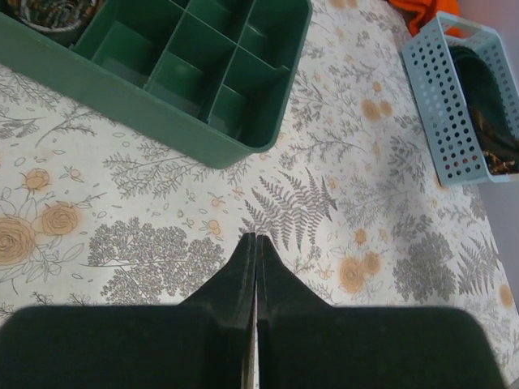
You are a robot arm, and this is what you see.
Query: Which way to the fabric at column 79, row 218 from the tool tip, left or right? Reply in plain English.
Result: Left, as far as I can tell.
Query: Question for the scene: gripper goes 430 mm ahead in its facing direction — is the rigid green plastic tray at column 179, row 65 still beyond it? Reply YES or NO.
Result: NO
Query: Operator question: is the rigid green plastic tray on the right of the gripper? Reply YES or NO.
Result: NO
